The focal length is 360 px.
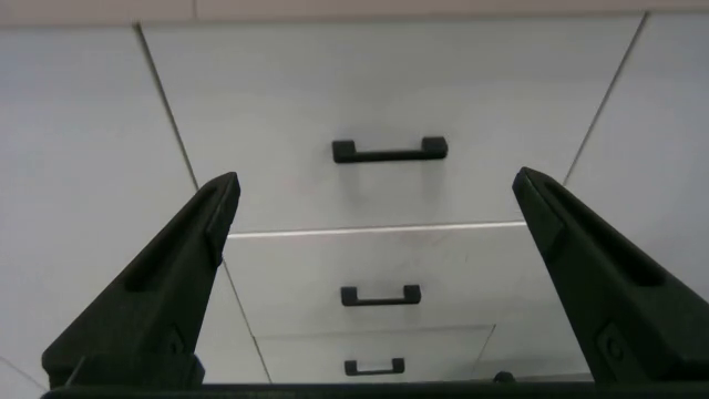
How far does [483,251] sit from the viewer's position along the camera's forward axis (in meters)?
0.433

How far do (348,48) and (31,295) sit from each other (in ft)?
1.662

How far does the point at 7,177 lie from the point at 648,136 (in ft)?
2.004

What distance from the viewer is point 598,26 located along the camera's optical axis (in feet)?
0.874

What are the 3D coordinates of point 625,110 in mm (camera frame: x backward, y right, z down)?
(-318, 248, -87)

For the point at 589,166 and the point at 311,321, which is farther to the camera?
the point at 311,321

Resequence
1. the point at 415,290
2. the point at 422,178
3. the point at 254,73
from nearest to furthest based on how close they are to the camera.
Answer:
1. the point at 254,73
2. the point at 422,178
3. the point at 415,290

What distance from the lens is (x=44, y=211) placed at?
1.188 ft

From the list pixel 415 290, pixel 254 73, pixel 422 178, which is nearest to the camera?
pixel 254 73

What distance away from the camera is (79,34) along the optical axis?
0.816 feet

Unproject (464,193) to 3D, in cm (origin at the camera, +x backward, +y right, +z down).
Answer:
(-37.3, 11.8, -1.3)

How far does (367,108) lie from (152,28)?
0.553 ft

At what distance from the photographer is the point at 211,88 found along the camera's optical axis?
0.927 feet

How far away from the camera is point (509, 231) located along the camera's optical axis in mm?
412

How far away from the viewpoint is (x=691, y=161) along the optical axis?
36.3 cm

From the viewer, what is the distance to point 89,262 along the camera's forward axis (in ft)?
1.372

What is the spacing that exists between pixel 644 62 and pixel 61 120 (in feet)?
1.585

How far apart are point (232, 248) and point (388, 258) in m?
0.184

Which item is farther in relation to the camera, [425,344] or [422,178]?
[425,344]

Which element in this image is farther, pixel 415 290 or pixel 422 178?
pixel 415 290

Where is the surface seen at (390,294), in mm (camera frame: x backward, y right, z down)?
(-484, 53, 119)

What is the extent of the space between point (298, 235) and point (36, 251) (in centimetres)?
29.8

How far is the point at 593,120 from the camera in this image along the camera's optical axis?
1.059ft
